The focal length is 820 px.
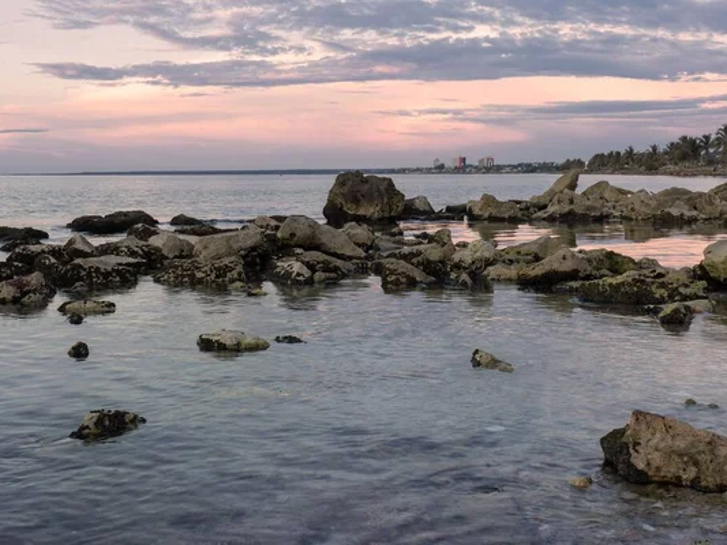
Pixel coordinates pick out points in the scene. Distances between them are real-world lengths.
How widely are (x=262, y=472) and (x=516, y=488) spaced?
3.01 metres

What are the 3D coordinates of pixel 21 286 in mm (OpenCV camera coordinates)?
(-10296, 431, 24497)

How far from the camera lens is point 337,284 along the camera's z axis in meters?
29.0

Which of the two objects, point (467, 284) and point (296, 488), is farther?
point (467, 284)

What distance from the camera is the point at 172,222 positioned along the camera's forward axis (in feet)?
207

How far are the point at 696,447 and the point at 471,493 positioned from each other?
2.75 meters

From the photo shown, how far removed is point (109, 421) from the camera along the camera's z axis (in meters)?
11.4

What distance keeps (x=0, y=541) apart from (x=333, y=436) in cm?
458

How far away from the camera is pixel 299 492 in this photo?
9.23 m

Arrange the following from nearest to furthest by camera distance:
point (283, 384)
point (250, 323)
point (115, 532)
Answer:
point (115, 532), point (283, 384), point (250, 323)

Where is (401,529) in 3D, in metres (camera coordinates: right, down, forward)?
(0.38, 2.58, 8.24)

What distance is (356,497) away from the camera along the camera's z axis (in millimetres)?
9078

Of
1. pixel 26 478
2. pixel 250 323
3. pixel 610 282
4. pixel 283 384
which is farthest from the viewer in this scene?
pixel 610 282

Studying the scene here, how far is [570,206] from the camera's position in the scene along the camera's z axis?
69.2m

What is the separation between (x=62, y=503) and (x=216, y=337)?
8.39m

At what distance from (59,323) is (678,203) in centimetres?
5744

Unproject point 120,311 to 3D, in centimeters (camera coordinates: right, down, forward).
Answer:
(-673, 108, 2261)

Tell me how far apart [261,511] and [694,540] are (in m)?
4.35

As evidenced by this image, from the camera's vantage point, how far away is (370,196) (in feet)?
215

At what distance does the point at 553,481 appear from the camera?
9.59 metres

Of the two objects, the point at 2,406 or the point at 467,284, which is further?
the point at 467,284

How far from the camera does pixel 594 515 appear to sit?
28.2 feet

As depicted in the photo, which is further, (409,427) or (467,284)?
(467,284)
